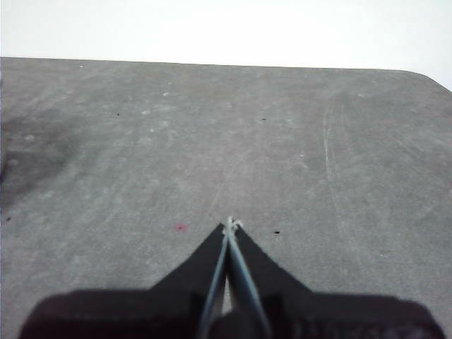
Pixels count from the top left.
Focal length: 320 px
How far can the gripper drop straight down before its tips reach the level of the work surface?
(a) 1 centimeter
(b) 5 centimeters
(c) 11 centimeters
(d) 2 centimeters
c
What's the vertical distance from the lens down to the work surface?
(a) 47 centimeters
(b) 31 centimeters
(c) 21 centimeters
c
